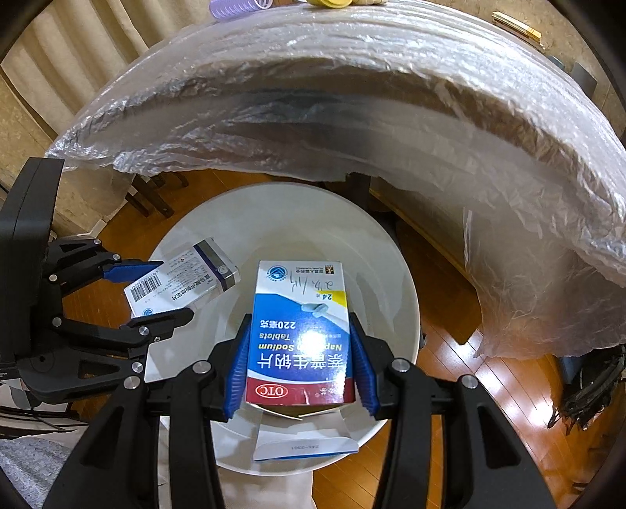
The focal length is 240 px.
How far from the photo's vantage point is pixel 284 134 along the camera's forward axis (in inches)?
3.48

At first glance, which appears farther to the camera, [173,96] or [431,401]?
[173,96]

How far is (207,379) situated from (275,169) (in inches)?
3.52

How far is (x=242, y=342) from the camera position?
9.1 cm

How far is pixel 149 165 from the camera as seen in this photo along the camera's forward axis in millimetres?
122

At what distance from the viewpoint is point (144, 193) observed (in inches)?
42.55

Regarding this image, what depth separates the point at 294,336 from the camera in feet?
0.313

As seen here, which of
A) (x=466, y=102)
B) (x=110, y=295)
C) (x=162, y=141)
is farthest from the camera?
(x=110, y=295)

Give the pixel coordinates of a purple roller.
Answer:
(238,5)

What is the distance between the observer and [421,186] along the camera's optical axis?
80mm

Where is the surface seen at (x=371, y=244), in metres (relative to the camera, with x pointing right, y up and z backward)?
(0.057, 0.016, -0.193)

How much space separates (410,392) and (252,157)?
112 millimetres

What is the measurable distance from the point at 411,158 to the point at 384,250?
0.376 ft

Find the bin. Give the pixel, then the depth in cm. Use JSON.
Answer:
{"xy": [395, 274], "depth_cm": 17.5}

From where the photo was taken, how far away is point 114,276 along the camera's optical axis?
0.464ft

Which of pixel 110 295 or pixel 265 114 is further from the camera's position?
pixel 110 295

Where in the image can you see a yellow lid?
[328,2]

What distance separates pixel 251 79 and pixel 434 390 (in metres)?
0.135

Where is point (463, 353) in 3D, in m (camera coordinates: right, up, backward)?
(0.618, -0.342, -0.733)

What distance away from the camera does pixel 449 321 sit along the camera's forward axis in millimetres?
786
